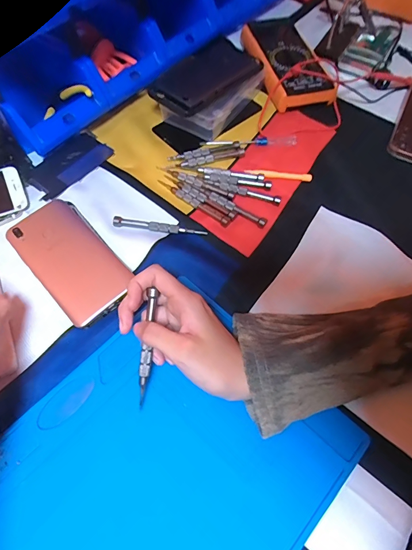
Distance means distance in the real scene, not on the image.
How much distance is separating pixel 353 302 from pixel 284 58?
0.362m

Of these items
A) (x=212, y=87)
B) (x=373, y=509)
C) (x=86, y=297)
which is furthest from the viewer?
(x=212, y=87)

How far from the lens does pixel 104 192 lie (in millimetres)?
429

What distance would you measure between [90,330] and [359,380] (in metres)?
0.248

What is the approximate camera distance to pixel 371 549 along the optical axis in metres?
0.272

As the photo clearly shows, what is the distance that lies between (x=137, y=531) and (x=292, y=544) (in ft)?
0.395

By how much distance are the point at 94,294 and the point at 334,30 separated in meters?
0.532

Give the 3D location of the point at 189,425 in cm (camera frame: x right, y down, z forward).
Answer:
(-1.5, 12.9, 30.9)

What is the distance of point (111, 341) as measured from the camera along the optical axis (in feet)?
1.099

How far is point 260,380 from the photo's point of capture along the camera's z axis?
0.280m

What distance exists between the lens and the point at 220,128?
0.477 m

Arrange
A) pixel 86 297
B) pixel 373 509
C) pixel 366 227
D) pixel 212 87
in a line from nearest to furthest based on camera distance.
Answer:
1. pixel 373 509
2. pixel 86 297
3. pixel 366 227
4. pixel 212 87

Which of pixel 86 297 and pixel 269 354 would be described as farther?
pixel 86 297

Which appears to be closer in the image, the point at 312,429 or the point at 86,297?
the point at 312,429

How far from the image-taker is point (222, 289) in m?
0.368

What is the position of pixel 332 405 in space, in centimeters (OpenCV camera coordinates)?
(10.9, 11.2, 30.9)

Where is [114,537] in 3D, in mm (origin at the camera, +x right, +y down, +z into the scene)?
(-72, 206, 282)

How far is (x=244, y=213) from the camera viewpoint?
415 millimetres

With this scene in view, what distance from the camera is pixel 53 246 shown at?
38.3cm

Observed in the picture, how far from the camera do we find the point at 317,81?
49.3 centimetres

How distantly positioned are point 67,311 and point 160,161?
22.0 centimetres

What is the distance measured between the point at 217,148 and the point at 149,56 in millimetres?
171
